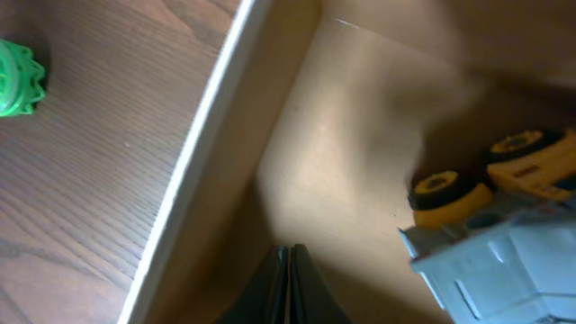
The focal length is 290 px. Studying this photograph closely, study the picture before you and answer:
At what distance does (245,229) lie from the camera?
0.19 meters

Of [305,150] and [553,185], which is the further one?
[305,150]

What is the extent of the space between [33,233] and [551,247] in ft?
0.97

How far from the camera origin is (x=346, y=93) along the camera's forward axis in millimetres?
172

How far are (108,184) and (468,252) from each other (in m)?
0.21

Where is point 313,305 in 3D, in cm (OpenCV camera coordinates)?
(0.6, 3.0, 6.1)

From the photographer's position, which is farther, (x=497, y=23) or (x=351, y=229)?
(x=351, y=229)

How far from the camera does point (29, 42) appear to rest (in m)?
0.20

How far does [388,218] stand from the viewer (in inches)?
6.93

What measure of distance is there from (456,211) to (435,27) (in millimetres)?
85

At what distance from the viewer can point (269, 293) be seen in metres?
0.07

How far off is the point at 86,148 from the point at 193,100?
85mm

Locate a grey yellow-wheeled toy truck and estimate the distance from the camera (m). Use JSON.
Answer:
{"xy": [503, 242], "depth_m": 0.092}

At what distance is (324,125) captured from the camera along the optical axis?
0.18 metres

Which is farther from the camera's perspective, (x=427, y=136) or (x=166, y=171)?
(x=166, y=171)

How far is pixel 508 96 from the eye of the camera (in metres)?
0.16

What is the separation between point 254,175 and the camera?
18.5 centimetres

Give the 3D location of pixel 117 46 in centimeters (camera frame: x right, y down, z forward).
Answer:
(-11.0, -7.5, 18.9)
